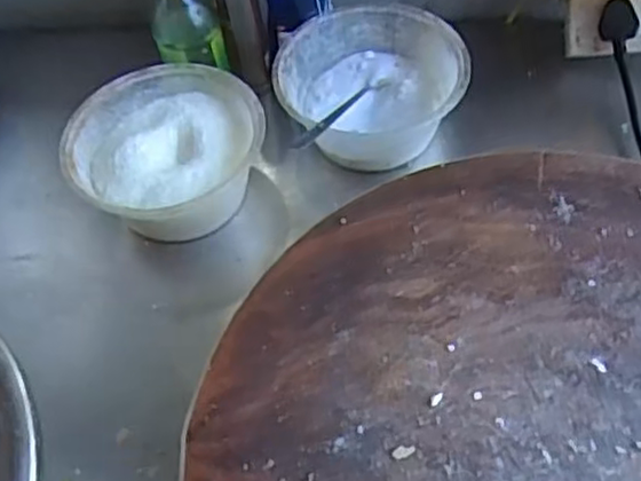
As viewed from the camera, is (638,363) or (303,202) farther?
(303,202)

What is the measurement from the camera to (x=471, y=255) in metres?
0.54

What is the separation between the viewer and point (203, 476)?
0.46 meters

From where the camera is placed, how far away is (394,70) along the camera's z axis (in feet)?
2.35

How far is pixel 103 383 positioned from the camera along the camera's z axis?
1.984ft

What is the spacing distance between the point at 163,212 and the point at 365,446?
0.25m

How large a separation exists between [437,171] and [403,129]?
0.11m

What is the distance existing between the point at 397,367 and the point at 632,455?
147 millimetres

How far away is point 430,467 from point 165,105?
0.40m

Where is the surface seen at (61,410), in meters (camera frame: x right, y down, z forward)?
(-0.196, 0.129, 0.592)

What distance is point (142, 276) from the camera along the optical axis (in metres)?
0.66

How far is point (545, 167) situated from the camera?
0.58 meters

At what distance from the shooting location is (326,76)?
723mm

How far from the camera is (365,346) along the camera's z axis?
1.662 feet

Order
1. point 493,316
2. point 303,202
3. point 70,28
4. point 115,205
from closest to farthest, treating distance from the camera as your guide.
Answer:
point 493,316 < point 115,205 < point 303,202 < point 70,28

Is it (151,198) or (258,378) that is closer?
(258,378)

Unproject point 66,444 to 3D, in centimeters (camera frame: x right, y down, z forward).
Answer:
(-18.6, 15.0, 57.5)

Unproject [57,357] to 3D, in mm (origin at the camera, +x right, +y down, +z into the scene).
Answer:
(-208, 93, 621)

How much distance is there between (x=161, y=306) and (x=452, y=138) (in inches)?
12.09

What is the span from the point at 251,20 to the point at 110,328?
11.79 inches

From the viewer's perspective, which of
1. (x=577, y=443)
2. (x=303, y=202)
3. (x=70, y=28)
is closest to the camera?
(x=577, y=443)

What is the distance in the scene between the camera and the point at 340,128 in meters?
0.69

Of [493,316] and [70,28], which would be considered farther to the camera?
[70,28]
